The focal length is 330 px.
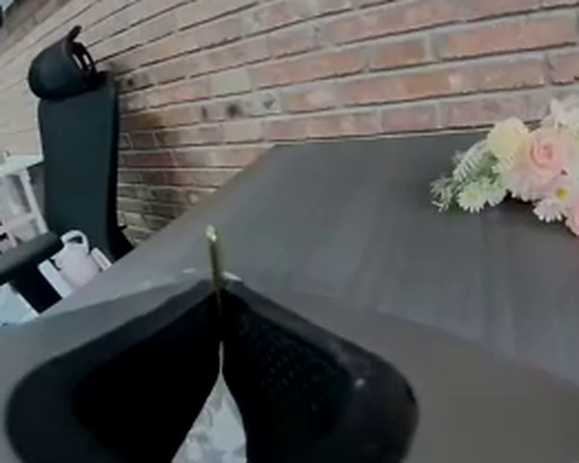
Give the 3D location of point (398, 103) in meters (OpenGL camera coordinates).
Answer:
(0.199, 0.215, -0.558)

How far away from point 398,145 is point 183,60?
0.523m

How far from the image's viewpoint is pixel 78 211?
81.3 cm

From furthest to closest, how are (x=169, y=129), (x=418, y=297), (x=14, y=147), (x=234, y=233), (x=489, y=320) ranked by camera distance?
1. (x=14, y=147)
2. (x=169, y=129)
3. (x=234, y=233)
4. (x=418, y=297)
5. (x=489, y=320)

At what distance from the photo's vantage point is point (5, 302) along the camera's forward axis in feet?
2.060

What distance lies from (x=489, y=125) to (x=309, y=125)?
33.0 centimetres

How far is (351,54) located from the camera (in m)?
0.538

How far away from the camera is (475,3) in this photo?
41.7 cm

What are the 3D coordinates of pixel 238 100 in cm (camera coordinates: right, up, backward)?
(-10.8, 28.2, -68.7)

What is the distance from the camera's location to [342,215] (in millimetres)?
402

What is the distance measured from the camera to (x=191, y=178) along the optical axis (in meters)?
0.881

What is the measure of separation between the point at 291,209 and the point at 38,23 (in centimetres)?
121.8

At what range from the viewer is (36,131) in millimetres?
1186

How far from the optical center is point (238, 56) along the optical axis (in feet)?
2.055

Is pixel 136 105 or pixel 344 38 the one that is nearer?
pixel 344 38

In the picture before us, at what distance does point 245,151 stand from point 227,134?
0.199 ft

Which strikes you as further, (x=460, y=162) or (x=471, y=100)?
(x=471, y=100)
